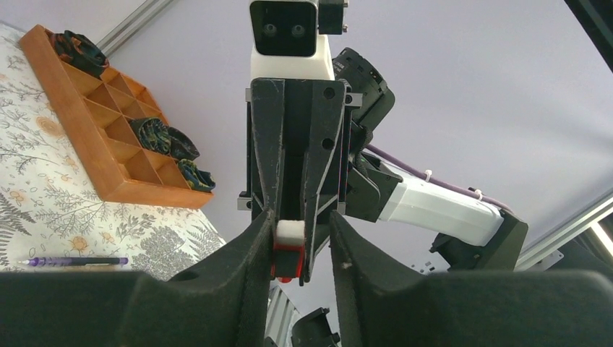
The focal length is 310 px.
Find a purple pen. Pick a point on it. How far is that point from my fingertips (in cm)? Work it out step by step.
Where the fingertips would meet: at (303, 216), depth ≈ 14.9 cm
Purple pen: at (56, 260), depth ≈ 32.1 cm
Forward = object depth − fingertip depth = 32.1 − 14.9 = 17.2 cm
Right of the fingertips ≈ -26.0 cm
Down from the fingertips ≈ 6.9 cm
Distance = √(forward² + right² + down²) = √(17.2² + (-26.0)² + 6.9²) = 31.9 cm
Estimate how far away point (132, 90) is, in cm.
73.5
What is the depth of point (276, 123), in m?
0.190
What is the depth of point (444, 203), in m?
0.367
